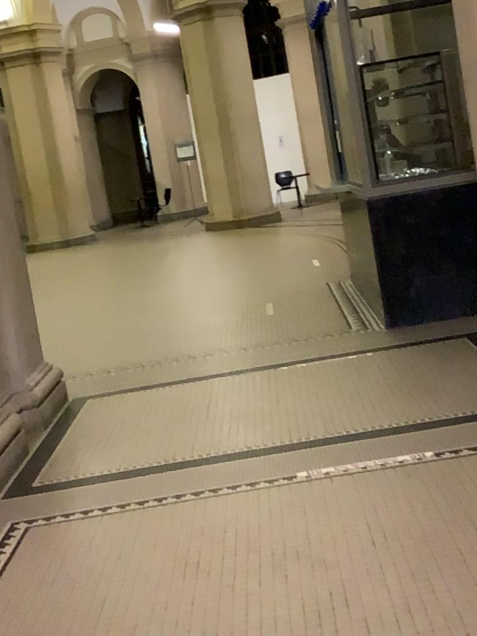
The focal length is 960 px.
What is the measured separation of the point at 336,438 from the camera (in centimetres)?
455

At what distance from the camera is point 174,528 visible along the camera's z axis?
151 inches

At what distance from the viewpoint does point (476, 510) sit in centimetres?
351

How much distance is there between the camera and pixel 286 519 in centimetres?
373

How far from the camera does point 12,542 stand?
398 centimetres

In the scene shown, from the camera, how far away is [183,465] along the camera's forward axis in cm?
453
